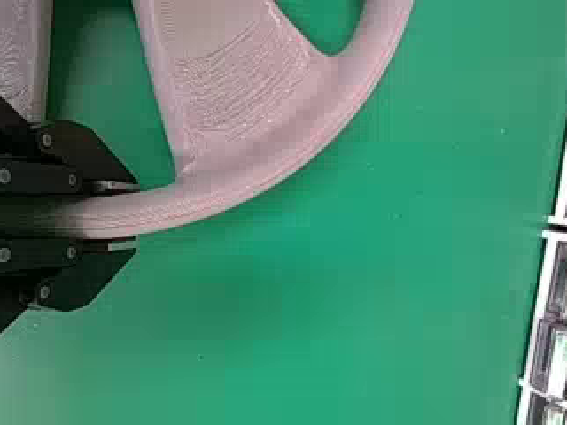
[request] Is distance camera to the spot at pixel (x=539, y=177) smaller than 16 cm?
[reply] No
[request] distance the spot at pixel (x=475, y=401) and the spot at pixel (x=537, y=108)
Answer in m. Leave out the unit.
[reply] 0.284
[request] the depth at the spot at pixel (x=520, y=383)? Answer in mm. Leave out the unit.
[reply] 396
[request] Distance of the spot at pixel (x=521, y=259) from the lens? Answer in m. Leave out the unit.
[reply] 0.366
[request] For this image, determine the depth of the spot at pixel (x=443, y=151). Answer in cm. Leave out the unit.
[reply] 29.2
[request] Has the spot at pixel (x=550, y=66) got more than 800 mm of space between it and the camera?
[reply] No
